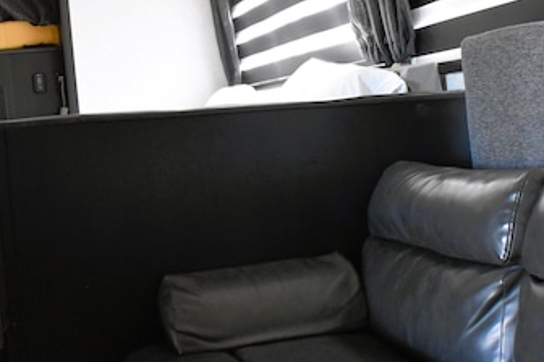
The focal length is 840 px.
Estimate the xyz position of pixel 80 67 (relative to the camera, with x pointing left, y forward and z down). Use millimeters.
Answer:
(1182, 5179, -704)

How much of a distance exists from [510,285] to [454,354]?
0.23m

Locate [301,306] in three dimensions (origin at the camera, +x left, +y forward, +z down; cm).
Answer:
(-8, 233, 35)

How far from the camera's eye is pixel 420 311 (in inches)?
80.0

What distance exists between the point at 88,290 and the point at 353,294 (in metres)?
0.75

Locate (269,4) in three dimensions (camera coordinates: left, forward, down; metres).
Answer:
(0.01, 4.55, -0.96)

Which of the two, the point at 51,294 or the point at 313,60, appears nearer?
the point at 51,294

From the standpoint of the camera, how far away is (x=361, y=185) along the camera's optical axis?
256cm

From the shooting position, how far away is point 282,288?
2330 millimetres

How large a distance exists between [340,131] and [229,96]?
5.35ft

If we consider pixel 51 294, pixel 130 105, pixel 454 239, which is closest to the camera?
pixel 454 239

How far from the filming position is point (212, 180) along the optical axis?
2.46 metres

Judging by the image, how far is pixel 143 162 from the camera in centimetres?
239

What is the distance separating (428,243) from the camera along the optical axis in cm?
209

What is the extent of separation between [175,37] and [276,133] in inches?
120

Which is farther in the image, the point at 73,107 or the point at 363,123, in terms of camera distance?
the point at 73,107

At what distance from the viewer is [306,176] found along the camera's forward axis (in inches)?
99.5

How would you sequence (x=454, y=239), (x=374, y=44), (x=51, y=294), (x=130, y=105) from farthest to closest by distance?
(x=130, y=105) > (x=374, y=44) > (x=51, y=294) > (x=454, y=239)

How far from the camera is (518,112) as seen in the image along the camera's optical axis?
2035 mm

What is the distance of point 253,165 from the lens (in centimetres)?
249

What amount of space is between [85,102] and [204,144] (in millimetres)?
2951

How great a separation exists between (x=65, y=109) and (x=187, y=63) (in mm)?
876

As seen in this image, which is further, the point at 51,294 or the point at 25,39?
the point at 25,39
